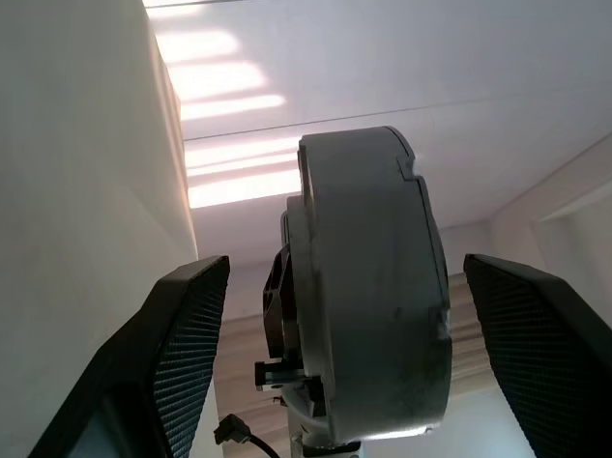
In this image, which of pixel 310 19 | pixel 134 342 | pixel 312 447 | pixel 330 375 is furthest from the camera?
pixel 310 19

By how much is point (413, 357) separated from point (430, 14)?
90.7cm

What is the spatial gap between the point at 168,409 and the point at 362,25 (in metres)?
0.91

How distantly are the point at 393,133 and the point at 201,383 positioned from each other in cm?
8.4

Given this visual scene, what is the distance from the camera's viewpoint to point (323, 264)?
9.0 centimetres

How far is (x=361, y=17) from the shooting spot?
813mm

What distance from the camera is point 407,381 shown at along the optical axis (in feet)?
0.29

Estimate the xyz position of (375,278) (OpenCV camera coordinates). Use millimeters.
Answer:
(16, 12, 90)

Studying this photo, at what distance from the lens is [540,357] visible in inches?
2.85

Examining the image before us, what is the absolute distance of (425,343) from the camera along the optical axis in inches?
3.52

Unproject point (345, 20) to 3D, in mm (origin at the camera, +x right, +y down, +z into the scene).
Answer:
(85, -449, 817)

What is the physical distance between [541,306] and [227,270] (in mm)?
66

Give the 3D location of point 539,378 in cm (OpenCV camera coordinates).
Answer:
(4.5, 2.9, 7.2)

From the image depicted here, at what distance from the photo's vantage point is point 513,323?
0.08m

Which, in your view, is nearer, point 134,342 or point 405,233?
point 134,342

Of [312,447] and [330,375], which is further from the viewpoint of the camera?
[312,447]

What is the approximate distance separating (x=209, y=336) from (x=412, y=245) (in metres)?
0.05

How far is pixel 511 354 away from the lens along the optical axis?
0.08 meters

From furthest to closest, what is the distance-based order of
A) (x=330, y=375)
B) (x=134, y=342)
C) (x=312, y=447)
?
(x=312, y=447) > (x=330, y=375) > (x=134, y=342)

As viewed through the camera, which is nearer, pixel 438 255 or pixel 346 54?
pixel 438 255

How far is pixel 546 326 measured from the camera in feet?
0.23

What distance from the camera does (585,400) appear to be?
62 millimetres

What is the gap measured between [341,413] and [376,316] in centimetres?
2.5
